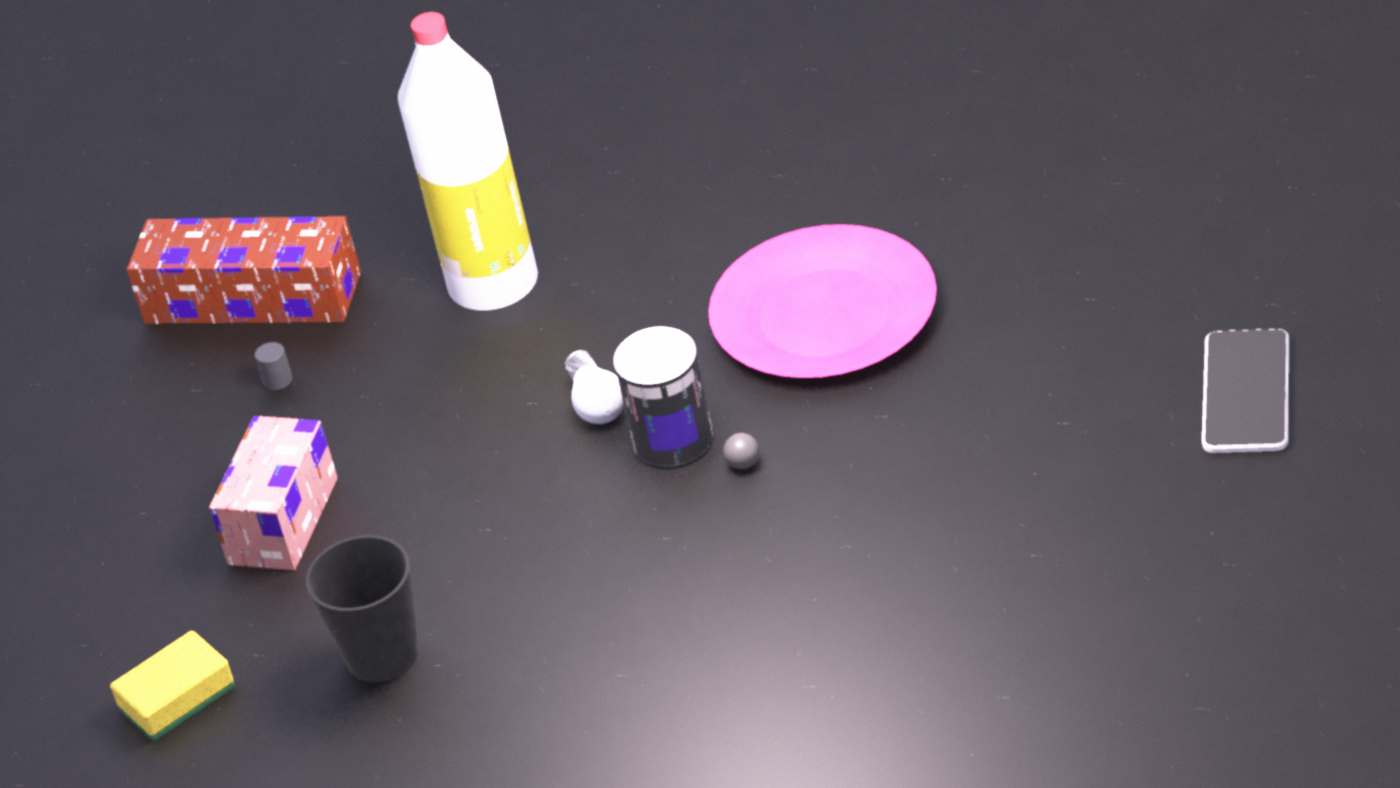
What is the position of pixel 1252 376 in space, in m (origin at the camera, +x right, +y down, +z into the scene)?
(0.492, -0.016, 3.517)

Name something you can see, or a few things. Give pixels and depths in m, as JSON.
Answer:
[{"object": "cylinder", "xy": [273, 366], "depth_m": 3.703}, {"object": "bottle", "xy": [465, 172], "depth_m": 3.649}]

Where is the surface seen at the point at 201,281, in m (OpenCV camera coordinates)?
(-0.477, -0.108, 3.774)

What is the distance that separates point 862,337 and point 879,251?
0.110 m

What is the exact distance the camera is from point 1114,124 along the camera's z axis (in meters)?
3.820

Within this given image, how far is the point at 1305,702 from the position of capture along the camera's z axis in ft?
10.608

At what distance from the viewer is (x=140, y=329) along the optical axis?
12.534ft

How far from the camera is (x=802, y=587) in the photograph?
3421 mm

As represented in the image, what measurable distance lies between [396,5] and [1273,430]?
3.801 feet

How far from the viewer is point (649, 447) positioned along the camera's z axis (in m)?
3.545

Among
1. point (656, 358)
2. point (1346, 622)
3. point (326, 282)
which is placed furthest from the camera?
point (326, 282)

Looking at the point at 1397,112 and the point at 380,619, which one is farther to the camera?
the point at 1397,112

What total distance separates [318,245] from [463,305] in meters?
0.149

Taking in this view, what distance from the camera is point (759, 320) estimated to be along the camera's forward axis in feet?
12.081

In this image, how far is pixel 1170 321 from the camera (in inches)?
141.71

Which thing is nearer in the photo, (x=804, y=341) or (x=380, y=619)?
(x=380, y=619)

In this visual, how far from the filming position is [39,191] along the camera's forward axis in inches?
157.78

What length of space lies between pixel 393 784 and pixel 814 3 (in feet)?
3.566
